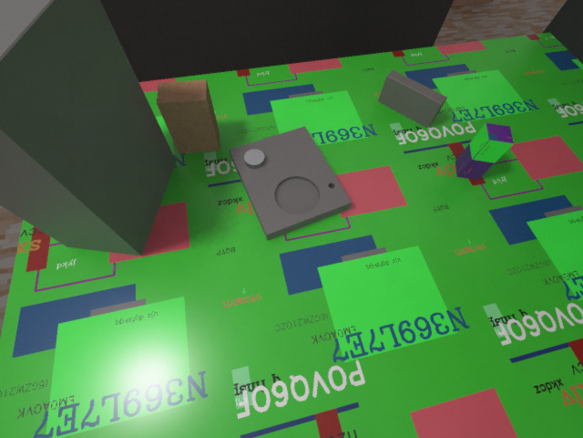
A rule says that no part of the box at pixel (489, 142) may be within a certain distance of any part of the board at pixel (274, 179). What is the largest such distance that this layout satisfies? ~0.15 metres
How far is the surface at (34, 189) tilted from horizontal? ~90°
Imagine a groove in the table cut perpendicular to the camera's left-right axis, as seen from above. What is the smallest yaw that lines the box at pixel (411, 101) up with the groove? ~54°
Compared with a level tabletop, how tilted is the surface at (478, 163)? ~90°
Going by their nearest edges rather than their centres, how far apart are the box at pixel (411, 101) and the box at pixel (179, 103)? ~0.23 metres
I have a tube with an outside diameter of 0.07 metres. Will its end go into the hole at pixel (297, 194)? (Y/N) N
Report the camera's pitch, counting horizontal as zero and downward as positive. ~62°
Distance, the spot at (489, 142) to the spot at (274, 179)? ~0.23 metres
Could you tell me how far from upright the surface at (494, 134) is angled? ~89°
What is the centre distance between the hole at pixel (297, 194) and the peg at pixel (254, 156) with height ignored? ~0.07 metres
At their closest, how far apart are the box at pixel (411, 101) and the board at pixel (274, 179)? ~0.13 metres
